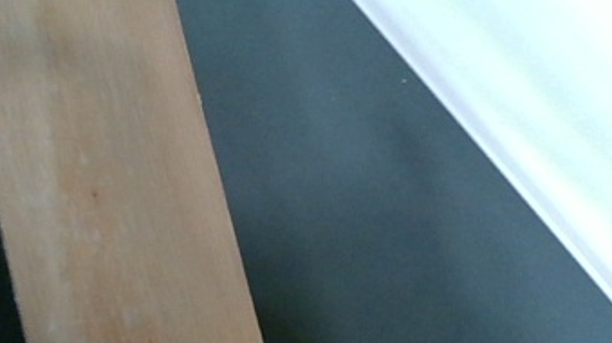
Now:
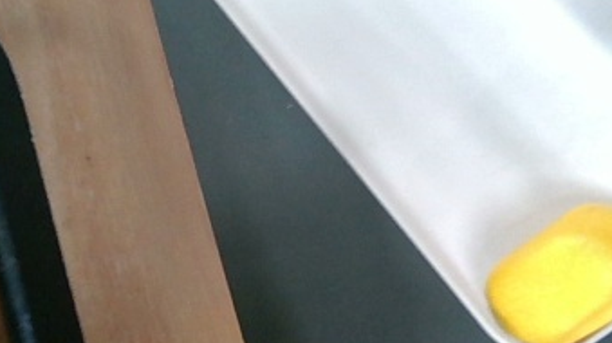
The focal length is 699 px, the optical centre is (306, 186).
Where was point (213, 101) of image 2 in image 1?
[318, 77]
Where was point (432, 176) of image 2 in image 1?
[581, 158]
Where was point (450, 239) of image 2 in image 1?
[604, 233]
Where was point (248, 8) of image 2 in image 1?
out of view
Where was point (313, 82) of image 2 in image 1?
[435, 51]
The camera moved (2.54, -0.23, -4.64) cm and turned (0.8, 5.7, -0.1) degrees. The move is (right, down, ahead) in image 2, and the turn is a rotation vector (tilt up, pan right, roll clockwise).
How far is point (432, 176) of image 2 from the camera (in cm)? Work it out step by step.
Same point in image 1: (581, 158)
Lens distortion: small
With the camera's turn undone = (581, 158) rotated by (-0.8, -5.7, 0.1) degrees = (503, 169)
Shift in x = 503 - 432 = 71 px
Pixels from centre = 503 - 306 = 197 px
Depth = (focal length * move right - pixels from centre * move ahead) / shift = (699 * 2.54 - 197 * (-4.64)) / 71 = (1775.46 - (-914.08)) / 71 = 2689.54 / 71 = 37.9 cm
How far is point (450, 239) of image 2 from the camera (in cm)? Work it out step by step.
Same point in image 1: (604, 233)
Lens distortion: small
With the camera's turn undone = (604, 233) rotated by (-0.8, -5.7, 0.1) degrees = (525, 241)
Shift in x = 525 - 450 = 75 px
Pixels from centre = 525 - 306 = 219 px
Depth = (focal length * move right - pixels from centre * move ahead) / shift = (699 * 2.54 - 219 * (-4.64)) / 75 = (1775.46 - (-1016.16)) / 75 = 2791.62 / 75 = 37.2 cm
